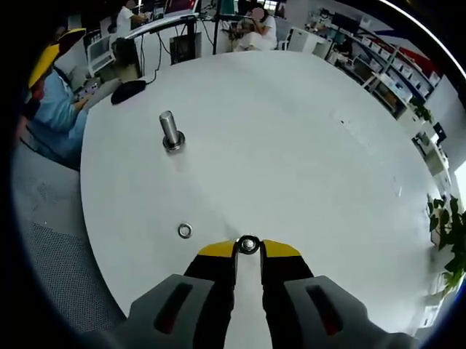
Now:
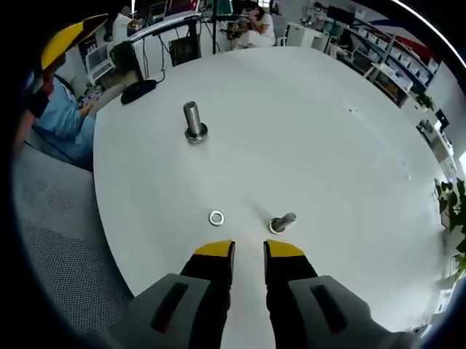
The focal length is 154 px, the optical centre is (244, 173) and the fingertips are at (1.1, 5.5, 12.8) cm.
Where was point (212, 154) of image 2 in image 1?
[188, 165]
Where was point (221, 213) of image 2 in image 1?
[190, 225]
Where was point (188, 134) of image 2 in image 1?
[166, 142]
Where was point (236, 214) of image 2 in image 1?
[206, 227]
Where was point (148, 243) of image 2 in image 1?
[125, 250]
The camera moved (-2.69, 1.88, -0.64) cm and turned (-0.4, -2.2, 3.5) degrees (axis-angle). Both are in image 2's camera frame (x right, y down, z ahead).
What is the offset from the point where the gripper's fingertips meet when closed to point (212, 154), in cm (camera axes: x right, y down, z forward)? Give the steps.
In image 1: (188, 165)
Lens distortion: too large to triangulate
Depth by eye ≈ 22.4 cm
Right of the camera = (x − centre x) × depth ÷ focal length = (212 − 244) × 22.4 ÷ 154 = -4.7 cm
Down from the camera = (y − centre y) × depth ÷ focal length = (154 − 173) × 22.4 ÷ 154 = -2.8 cm
From the fingertips = (right, down, depth) − fingertips = (-4.7, -2.8, 22.4) − (1.1, 5.5, 12.8) = (-5.8, -8.3, 9.6) cm
Between the fingers? no
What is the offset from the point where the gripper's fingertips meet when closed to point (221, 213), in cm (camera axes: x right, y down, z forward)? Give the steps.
In image 1: (190, 225)
Lens distortion: too large to triangulate
Depth by eye ≈ 18.3 cm
Right of the camera ≈ -2.8 cm
Down from the camera ≈ 4.9 cm
From the fingertips = (right, down, depth) − fingertips = (-2.8, 4.9, 18.3) − (1.1, 5.5, 12.8) = (-3.9, -0.6, 5.5) cm
Between the fingers? no
